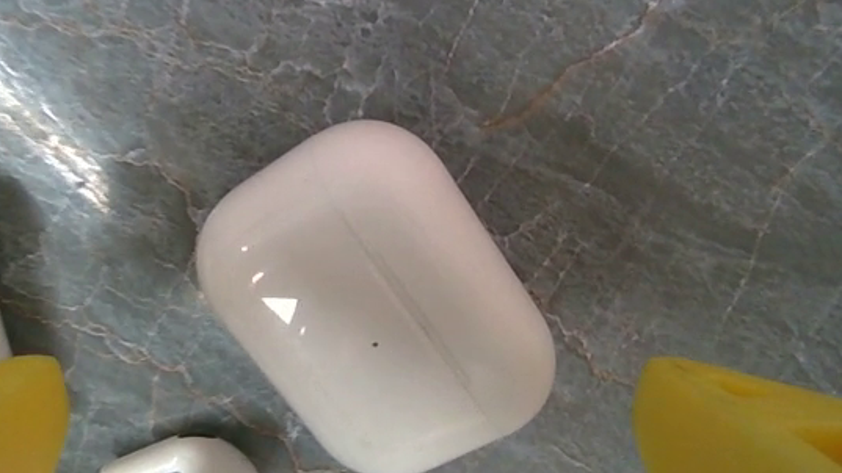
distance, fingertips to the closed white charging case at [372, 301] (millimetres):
14
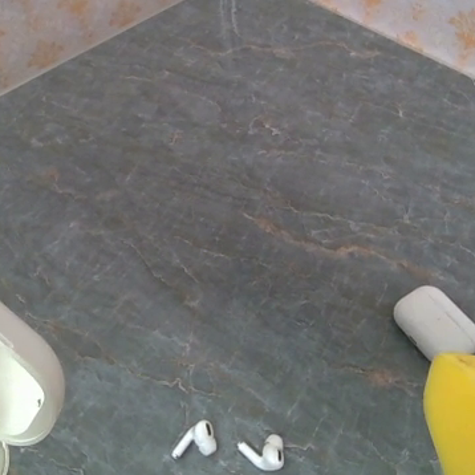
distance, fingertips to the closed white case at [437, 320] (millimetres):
345
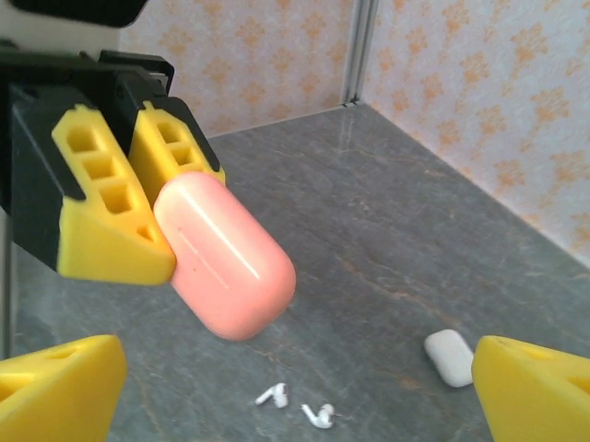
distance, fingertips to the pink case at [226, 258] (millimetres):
40
